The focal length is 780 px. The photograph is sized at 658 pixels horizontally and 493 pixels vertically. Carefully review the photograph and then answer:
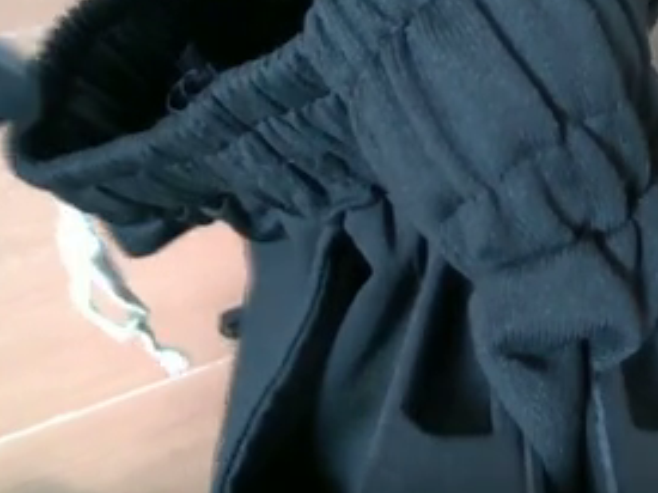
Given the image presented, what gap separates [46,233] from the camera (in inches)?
55.54

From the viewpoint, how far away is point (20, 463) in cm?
120.5

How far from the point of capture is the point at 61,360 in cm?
129.6

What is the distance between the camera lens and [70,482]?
120.2 centimetres

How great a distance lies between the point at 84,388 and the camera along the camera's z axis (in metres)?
1.274

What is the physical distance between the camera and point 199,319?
4.489 ft

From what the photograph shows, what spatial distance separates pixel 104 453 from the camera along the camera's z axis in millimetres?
1232

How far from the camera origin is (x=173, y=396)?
1296 millimetres
